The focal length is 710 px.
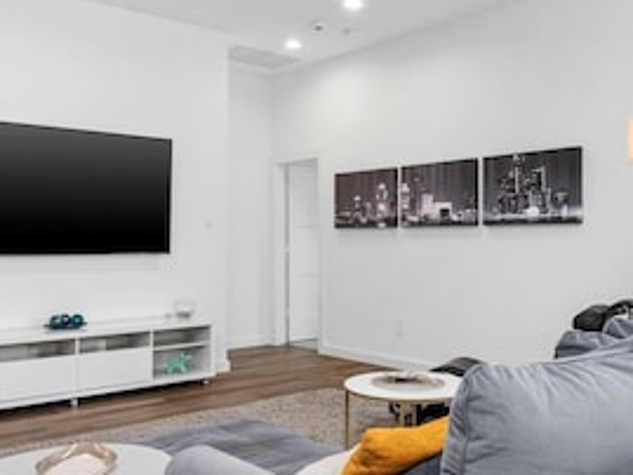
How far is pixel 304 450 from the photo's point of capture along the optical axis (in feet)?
7.77

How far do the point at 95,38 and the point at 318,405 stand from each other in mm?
3147

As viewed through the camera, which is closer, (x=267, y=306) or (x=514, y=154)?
(x=514, y=154)

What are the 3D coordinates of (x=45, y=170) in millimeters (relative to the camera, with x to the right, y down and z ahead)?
(-1877, -465, 5024)

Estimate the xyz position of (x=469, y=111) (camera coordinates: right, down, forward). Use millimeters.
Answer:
(1227, -1001, 5575)

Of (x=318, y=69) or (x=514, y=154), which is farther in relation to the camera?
(x=318, y=69)

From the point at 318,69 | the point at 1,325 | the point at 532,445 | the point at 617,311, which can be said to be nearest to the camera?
the point at 532,445

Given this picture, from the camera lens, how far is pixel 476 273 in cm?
548

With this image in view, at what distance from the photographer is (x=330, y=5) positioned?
17.6 feet

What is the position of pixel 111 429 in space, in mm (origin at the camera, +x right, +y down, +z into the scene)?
(-1204, 1138, 4228)

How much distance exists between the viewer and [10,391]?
4.62 m

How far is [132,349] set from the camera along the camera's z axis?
515 centimetres

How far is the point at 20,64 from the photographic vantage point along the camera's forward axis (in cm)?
502

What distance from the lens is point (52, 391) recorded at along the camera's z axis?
477cm

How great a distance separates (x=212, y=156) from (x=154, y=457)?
13.6ft

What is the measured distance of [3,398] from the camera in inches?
181

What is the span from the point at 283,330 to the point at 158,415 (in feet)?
9.74

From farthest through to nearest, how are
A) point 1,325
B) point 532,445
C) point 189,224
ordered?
point 189,224
point 1,325
point 532,445

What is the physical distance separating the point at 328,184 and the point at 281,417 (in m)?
2.98

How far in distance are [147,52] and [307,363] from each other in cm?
296

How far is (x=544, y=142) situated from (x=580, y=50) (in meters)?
0.67

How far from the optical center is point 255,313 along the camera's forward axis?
24.3 feet

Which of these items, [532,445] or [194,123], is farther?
[194,123]
